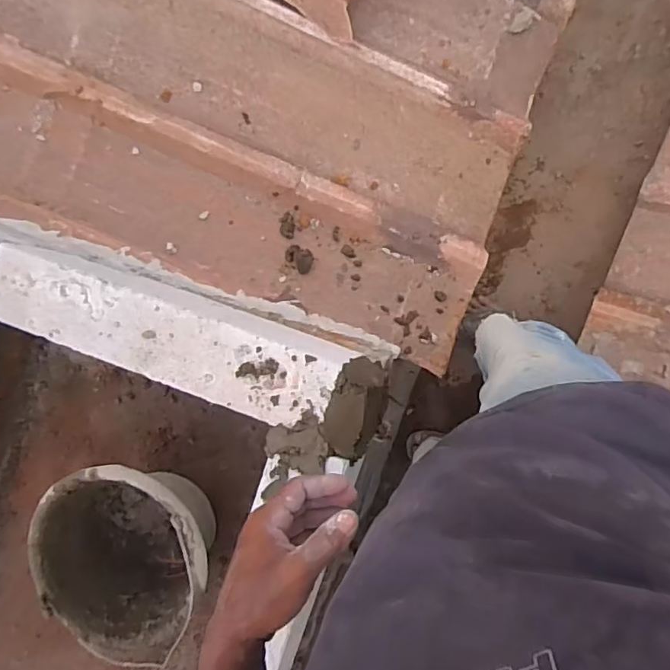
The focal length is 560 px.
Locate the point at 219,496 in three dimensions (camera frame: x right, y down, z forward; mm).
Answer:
(-185, 260, 895)

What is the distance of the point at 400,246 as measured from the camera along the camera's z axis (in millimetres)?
1047

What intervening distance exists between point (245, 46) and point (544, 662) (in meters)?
1.083

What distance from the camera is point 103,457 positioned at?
3.061ft

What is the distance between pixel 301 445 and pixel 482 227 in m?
0.614

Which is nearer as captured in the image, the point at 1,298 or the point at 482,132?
the point at 1,298

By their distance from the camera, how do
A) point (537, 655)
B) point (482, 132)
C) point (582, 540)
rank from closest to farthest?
point (537, 655), point (582, 540), point (482, 132)

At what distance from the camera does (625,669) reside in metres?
0.185

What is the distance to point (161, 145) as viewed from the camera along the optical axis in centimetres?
105.0

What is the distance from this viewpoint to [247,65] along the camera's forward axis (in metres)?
1.049

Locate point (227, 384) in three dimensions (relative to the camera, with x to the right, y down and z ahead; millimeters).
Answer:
(-130, 61, 684)

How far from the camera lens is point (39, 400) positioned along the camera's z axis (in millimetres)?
940

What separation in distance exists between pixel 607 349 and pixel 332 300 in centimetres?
55.6

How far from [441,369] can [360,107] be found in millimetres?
505

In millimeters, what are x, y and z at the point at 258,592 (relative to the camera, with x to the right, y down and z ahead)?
(-57, 192, 409)

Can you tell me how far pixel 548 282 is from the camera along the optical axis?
1.288 metres

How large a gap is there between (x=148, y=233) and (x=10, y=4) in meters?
0.444

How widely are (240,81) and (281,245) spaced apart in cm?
30.0

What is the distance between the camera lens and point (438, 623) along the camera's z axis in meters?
0.260

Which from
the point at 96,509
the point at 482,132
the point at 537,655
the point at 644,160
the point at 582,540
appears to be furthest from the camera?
the point at 644,160

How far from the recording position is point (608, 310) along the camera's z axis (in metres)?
1.084

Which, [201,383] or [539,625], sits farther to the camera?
[201,383]

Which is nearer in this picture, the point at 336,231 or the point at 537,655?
the point at 537,655
